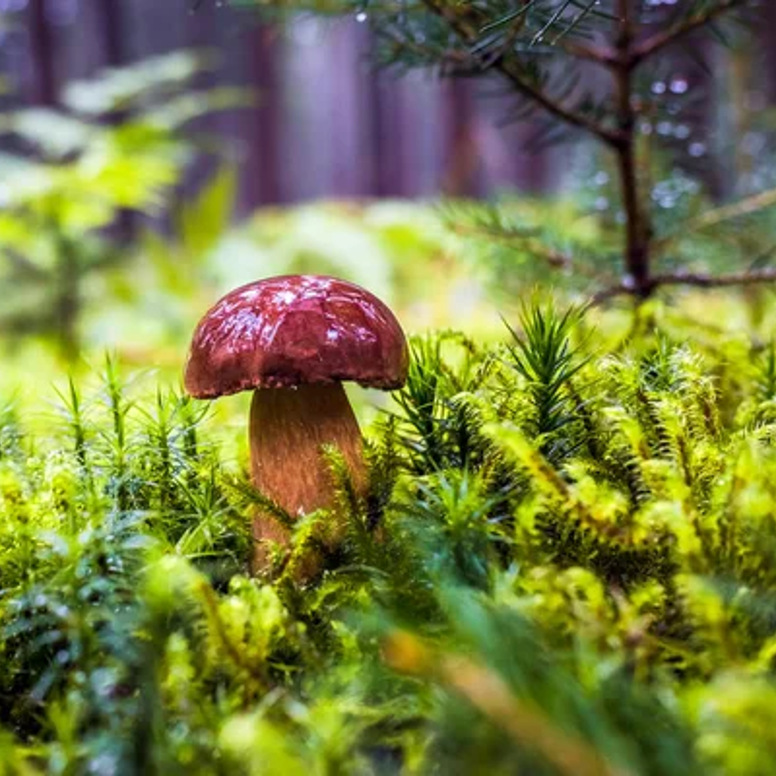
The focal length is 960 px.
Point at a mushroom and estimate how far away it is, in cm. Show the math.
Position in the image: (297, 381)
Edges: (262, 567), (301, 276)
Apparent size = sqrt((301 - 262)^2 + (567 - 276)^2) = 294 px
True size ≈ 8.7 cm
Distance = focal length * true size / apparent size = 960 * 8.7 / 294 = 28.4 cm
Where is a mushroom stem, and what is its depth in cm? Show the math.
Position in the image: (299, 454)
Edges: (262, 569), (319, 387)
Apparent size = sqrt((319 - 262)^2 + (569 - 387)^2) = 191 px
True size ≈ 6.0 cm
Distance = focal length * true size / apparent size = 960 * 6.0 / 191 = 30.2 cm
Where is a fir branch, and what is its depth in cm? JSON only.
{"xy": [773, 194], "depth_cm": 41.9}
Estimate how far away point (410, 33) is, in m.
0.35
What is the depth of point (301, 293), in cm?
28.7
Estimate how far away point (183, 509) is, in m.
0.30
